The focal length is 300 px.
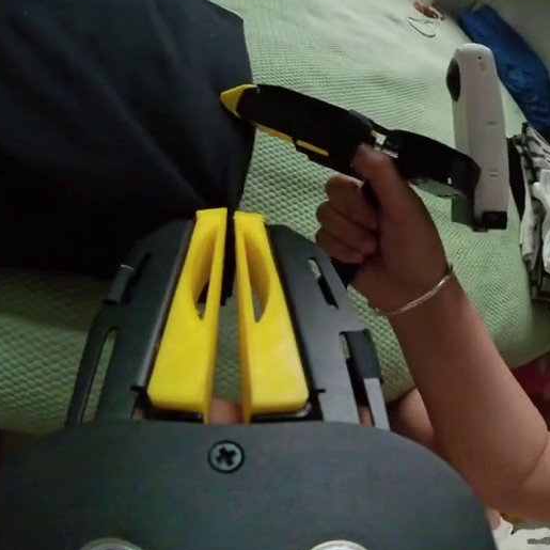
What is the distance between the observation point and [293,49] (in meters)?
0.392

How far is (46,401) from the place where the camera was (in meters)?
0.196

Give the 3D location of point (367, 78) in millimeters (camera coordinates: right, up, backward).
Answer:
(177, 338, -452)

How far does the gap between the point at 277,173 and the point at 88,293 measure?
0.223 metres

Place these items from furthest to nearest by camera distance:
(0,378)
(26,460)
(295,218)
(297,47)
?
(297,47)
(295,218)
(0,378)
(26,460)

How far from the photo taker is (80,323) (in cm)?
21.2

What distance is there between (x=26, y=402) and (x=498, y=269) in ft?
2.133

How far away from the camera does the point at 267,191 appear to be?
0.997ft

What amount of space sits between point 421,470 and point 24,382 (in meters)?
0.275

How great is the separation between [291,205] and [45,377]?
28.4 cm

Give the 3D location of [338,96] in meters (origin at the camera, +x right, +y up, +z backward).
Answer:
(0.102, 0.260, -0.395)

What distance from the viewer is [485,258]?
1.432 ft

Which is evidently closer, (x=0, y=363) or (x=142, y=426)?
(x=142, y=426)

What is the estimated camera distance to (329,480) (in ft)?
0.167

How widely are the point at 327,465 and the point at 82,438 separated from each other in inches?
1.88

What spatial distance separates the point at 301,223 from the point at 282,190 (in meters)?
0.041

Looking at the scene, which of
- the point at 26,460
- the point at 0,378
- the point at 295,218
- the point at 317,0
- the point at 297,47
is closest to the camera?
the point at 26,460

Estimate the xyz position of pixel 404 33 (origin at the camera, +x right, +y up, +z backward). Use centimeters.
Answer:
(41.6, 68.6, -67.1)

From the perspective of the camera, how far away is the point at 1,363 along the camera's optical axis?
0.178 m

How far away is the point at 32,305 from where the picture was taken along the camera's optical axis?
7.75 inches

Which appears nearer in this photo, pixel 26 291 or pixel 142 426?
pixel 142 426

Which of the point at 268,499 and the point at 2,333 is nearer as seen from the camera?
the point at 268,499

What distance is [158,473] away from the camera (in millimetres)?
47
